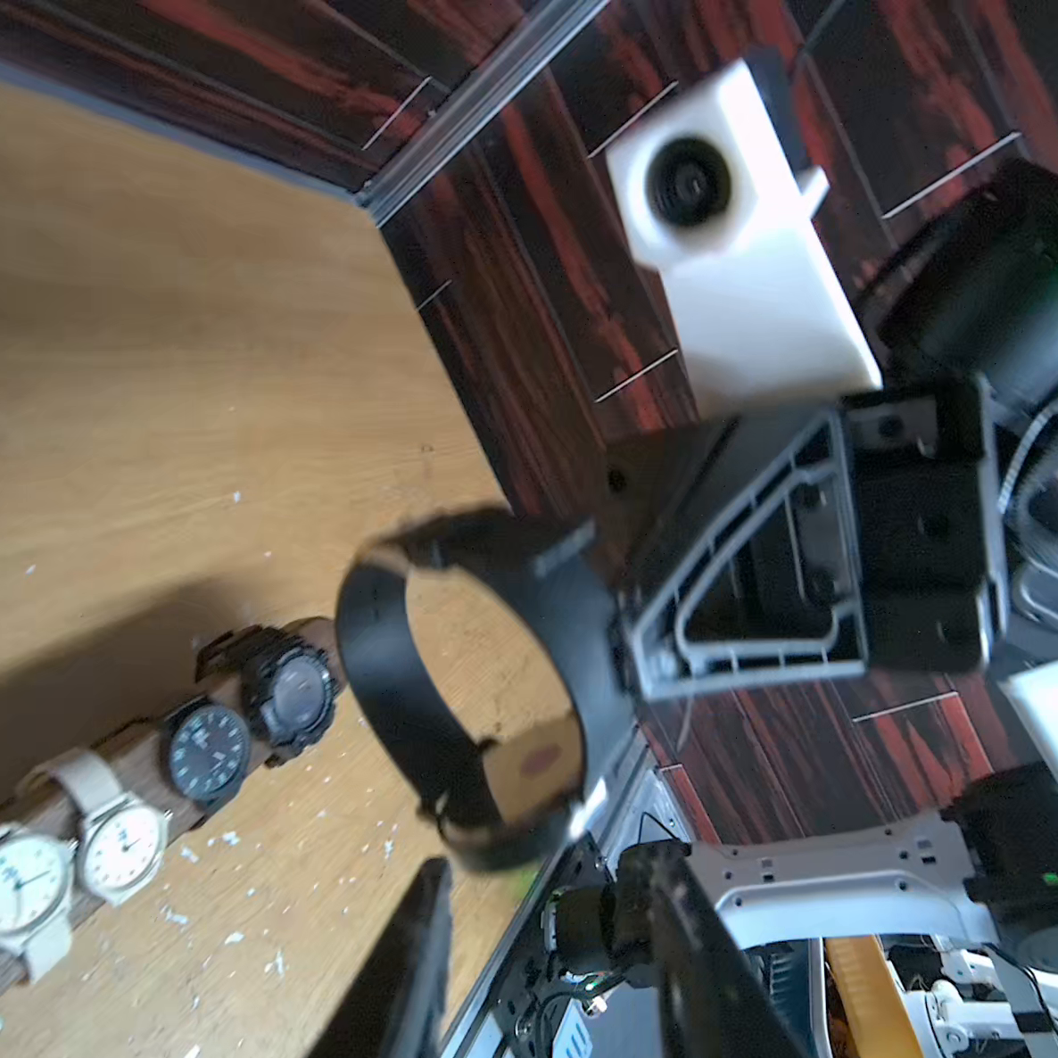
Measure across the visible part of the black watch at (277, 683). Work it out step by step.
Real span ≈ 7.1 cm
Edges: (237, 633), (321, 738)
Apparent span = √((321 - 237)² + (738 - 633)²) = 134 px
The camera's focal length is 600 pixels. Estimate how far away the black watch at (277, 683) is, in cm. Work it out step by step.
Depth = focal length × real span / apparent span = 600 × 7.1 / 134 = 31.8 cm
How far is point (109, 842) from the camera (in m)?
0.24
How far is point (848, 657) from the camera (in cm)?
14.9
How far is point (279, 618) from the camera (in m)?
0.44
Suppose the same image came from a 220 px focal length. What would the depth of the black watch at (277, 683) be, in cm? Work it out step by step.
Depth = focal length × real span / apparent span = 220 × 7.1 / 134 = 11.7 cm
